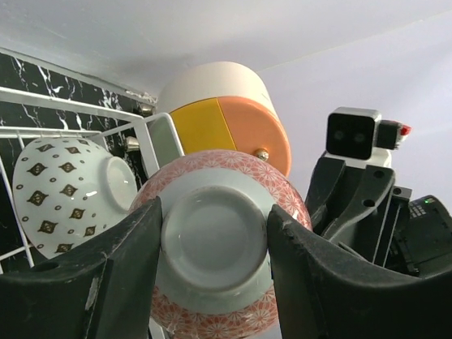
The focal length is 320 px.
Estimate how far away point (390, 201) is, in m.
0.259
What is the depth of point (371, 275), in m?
0.067
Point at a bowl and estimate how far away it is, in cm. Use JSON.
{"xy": [75, 190], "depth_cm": 23.6}
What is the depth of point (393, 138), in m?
0.276
